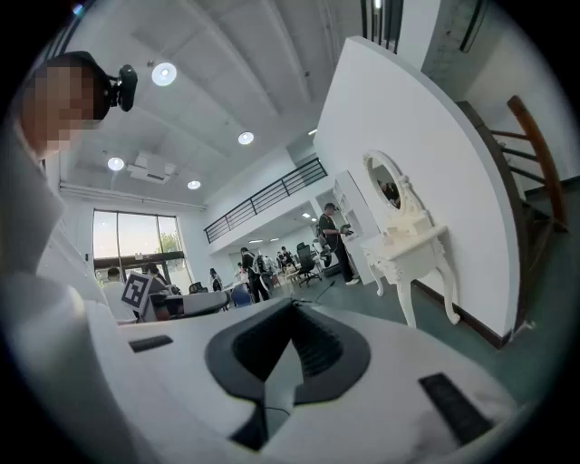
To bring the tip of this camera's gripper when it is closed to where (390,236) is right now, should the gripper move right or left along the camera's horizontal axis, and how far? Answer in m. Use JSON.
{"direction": "right", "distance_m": 0.773}

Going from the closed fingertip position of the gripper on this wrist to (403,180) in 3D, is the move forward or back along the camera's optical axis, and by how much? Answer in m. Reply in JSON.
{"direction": "forward", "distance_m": 0.721}

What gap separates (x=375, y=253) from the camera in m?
0.94

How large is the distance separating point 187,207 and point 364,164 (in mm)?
7058

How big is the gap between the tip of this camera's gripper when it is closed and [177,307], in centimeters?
18.5

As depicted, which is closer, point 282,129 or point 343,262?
point 343,262

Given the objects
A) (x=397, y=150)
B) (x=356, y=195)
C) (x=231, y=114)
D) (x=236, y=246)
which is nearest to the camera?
(x=397, y=150)

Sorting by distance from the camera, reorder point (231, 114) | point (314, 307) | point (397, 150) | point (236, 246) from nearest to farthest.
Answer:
1. point (314, 307)
2. point (397, 150)
3. point (231, 114)
4. point (236, 246)

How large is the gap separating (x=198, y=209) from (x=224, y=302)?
7500mm

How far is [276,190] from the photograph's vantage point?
4978mm

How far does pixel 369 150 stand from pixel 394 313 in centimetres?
161.4

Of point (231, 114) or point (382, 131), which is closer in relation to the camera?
point (382, 131)

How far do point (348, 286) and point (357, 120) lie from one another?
8.174ft

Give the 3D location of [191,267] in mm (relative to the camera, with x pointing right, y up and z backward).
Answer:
(-4047, -1554, -4766)

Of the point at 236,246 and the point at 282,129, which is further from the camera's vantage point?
the point at 236,246

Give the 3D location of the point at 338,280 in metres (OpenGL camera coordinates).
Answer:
(1.059, -1.132, -2.856)

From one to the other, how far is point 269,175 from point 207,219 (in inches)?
147.08

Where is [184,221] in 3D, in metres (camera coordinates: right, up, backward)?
(-4.773, 0.367, -5.230)

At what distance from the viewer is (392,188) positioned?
1.08 meters

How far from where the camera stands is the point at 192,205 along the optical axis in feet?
18.43

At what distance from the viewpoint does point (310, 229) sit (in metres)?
5.81

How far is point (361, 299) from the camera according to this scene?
1684 mm

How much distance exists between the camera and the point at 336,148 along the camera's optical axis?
2.07 meters

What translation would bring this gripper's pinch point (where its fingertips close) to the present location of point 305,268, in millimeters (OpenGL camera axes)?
(417, -1020, -3562)

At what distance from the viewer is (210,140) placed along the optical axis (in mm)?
4029

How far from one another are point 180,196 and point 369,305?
755.9 cm

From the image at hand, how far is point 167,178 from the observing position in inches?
162.68
